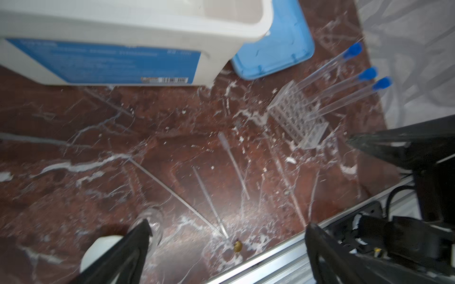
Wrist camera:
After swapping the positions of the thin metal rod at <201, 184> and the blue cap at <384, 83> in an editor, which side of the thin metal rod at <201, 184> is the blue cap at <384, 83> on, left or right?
left

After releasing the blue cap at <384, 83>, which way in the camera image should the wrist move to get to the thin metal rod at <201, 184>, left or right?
left

